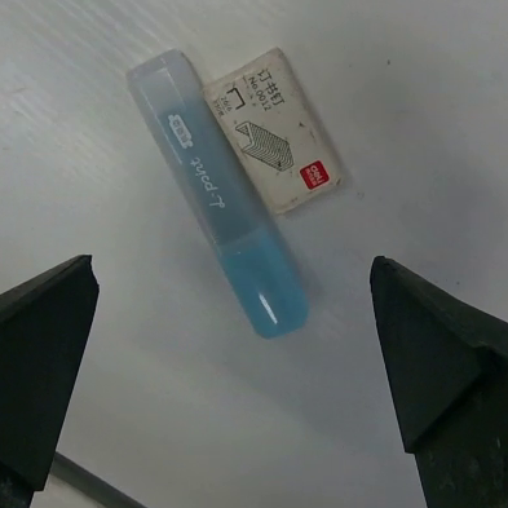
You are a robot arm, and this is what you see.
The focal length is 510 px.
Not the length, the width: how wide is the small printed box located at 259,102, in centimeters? 3.0 centimeters
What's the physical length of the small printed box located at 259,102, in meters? 0.052 meters
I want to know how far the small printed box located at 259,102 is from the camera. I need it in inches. 6.9 inches
